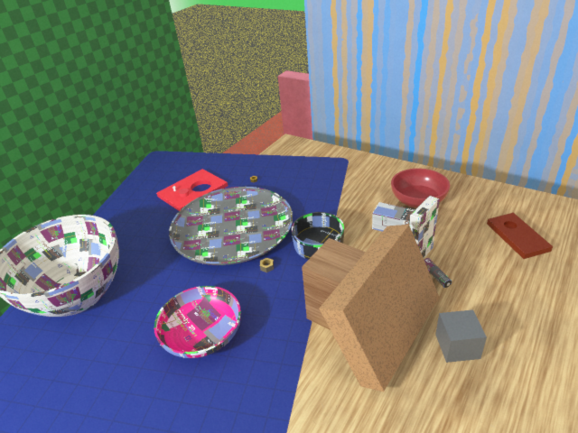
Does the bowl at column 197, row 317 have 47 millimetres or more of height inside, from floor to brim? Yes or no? no
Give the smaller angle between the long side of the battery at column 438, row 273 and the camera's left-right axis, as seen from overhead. roughly 68 degrees
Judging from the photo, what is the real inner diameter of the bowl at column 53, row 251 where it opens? roughly 158 millimetres
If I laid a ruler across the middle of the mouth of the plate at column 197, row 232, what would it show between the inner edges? roughly 200 millimetres
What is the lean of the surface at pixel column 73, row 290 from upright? roughly 7 degrees
